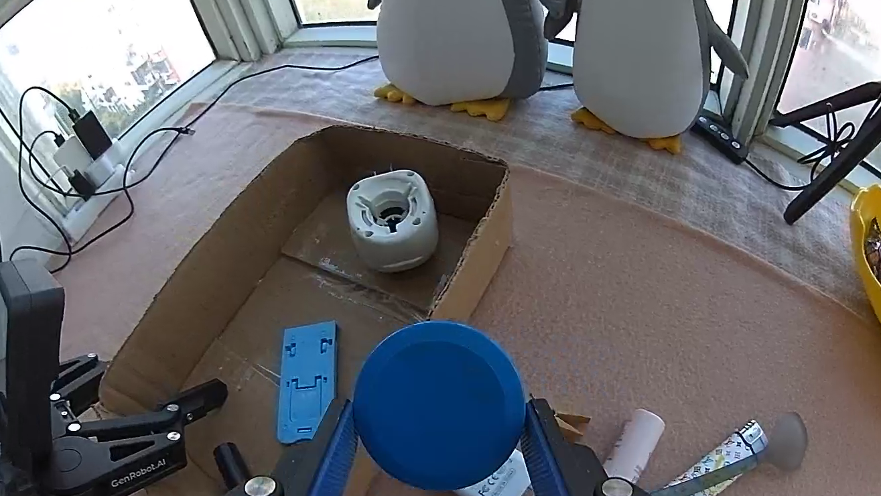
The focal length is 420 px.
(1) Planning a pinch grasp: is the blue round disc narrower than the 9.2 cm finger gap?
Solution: Yep.
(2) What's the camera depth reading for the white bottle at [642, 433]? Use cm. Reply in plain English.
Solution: The white bottle at [642, 433] sits about 18.4 cm away.
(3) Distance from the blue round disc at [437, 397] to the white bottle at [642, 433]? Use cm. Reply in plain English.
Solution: It's about 13.4 cm.
